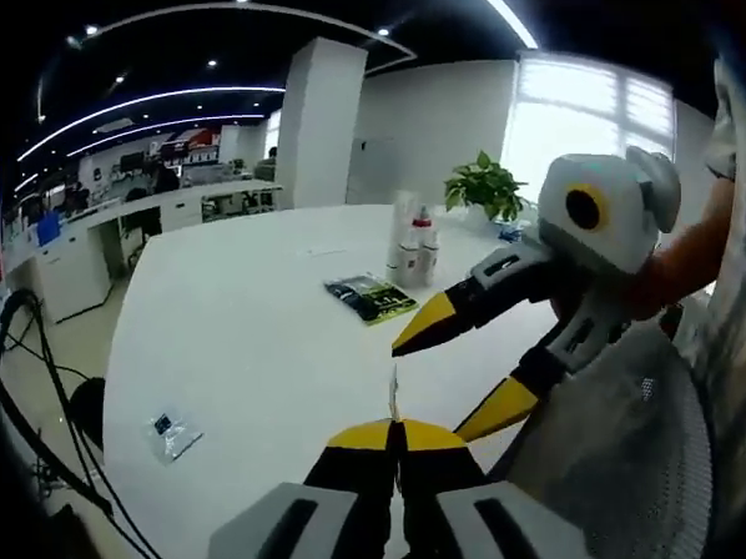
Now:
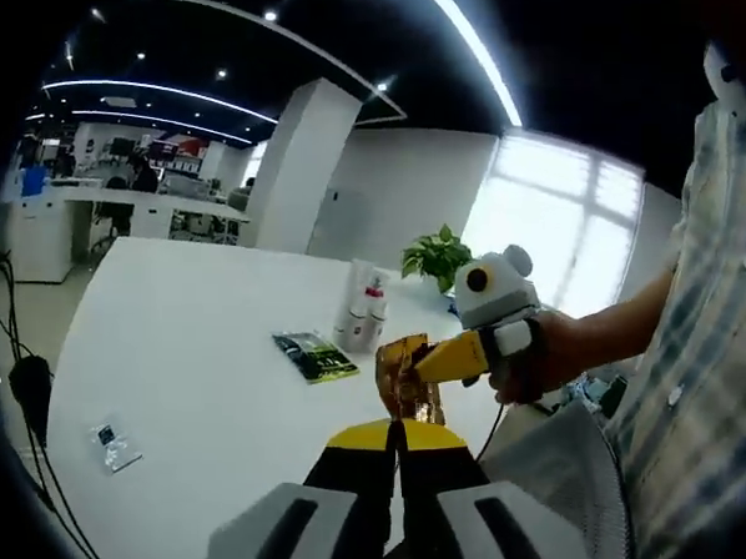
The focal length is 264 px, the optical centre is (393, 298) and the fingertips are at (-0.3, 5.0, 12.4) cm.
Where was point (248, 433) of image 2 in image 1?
[309, 387]
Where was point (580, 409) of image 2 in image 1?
[656, 333]
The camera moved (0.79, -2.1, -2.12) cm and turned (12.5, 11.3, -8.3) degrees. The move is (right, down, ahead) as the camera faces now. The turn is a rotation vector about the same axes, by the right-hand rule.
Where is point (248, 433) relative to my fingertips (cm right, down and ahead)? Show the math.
Match in image 1: (309, 387)
Lens distortion: too large to triangulate
Depth by eye ≈ 23.6 cm
Right of the camera ≈ -16.3 cm
Down from the camera ≈ 15.2 cm
From the fingertips = (right, down, depth) - fingertips = (-16.3, 15.2, 23.6) - (-0.3, 5.0, 12.4) = (-16.0, 10.2, 11.2) cm
Between the fingers? no
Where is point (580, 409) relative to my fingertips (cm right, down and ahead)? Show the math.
Match in image 1: (656, 333)
Lens distortion: too large to triangulate
Depth by eye ≈ 23.0 cm
Right of the camera ≈ 21.8 cm
Down from the camera ≈ 13.0 cm
From the fingertips = (right, down, depth) - fingertips = (21.8, 13.0, 23.0) - (-0.3, 5.0, 12.4) = (22.1, 8.0, 10.6) cm
Between the fingers? no
